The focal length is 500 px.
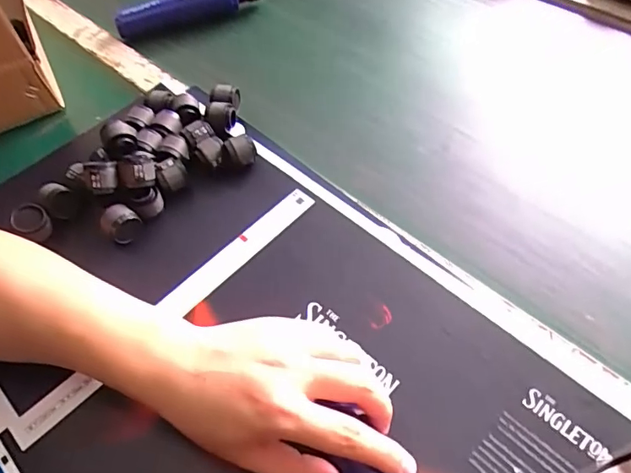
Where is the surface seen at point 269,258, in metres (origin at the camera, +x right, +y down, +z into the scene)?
(-0.039, 0.018, 0.422)

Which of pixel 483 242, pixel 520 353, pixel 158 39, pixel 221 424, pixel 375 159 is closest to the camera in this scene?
pixel 221 424

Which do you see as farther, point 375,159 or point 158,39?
point 158,39

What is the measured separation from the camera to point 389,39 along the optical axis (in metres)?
0.612

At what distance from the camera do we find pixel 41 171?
454 millimetres

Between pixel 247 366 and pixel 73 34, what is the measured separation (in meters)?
0.531

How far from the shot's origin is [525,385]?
350 millimetres

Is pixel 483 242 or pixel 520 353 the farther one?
pixel 483 242

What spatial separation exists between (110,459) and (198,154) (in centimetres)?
26.3

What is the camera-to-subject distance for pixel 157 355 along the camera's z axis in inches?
12.10

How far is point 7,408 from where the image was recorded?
1.191ft

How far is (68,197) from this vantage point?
0.443 m

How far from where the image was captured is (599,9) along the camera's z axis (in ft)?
1.985

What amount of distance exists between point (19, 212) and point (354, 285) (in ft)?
0.964

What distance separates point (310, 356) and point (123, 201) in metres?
0.236

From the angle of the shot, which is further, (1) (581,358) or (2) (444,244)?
(2) (444,244)

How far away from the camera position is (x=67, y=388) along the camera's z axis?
36.9 cm

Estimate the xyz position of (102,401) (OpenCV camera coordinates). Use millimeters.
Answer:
(-155, 120, 362)

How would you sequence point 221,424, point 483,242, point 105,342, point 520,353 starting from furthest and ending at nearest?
1. point 483,242
2. point 520,353
3. point 105,342
4. point 221,424

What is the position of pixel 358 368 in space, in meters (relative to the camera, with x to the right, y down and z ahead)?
(0.026, 0.081, 0.304)

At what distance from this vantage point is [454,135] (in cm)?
50.9

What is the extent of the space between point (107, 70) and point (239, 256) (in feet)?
1.083

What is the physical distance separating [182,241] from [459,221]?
9.79 inches
